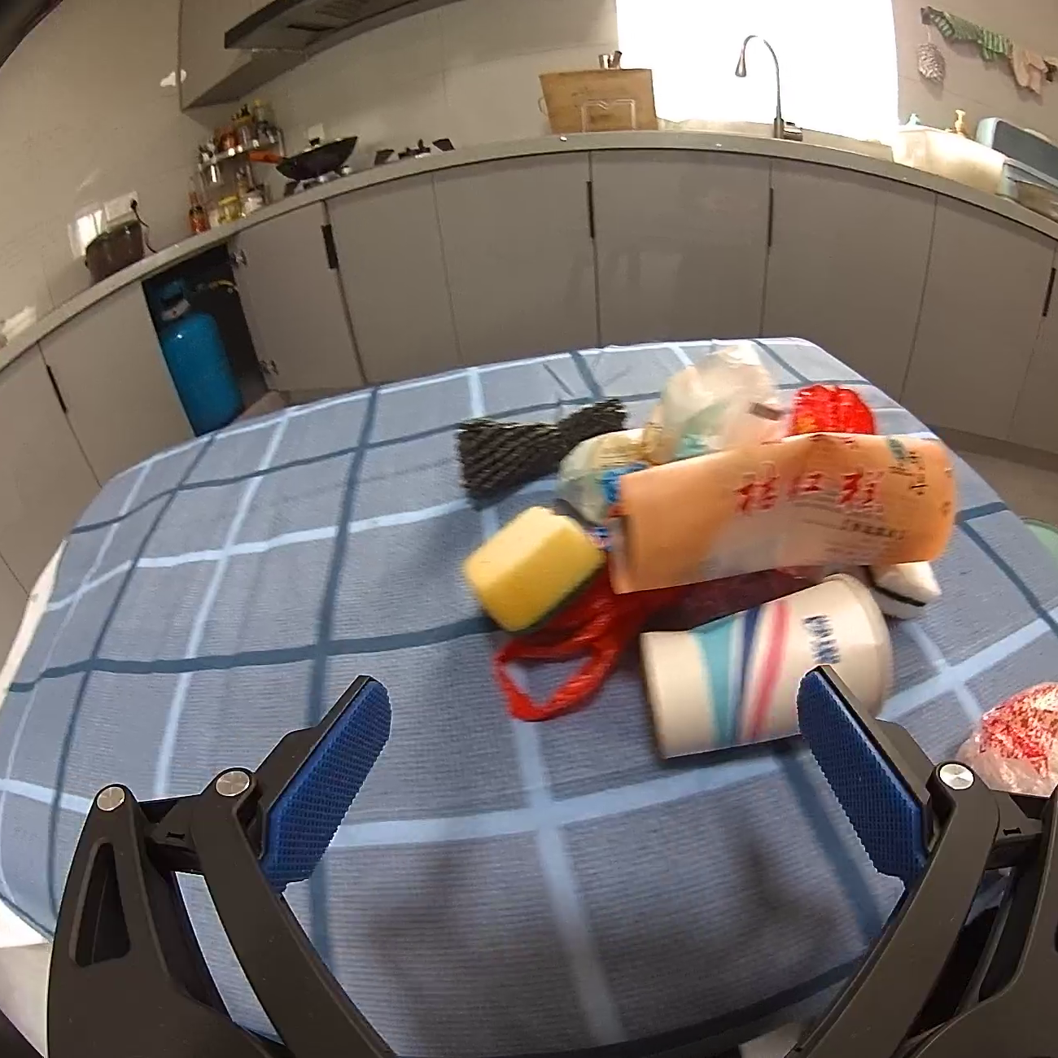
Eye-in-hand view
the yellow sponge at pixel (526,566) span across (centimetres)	5.4
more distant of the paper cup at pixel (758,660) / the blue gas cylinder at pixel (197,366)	blue gas cylinder
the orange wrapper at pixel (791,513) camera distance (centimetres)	19.1
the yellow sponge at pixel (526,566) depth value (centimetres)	20.5
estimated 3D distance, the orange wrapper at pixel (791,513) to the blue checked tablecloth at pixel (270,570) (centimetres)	31.2
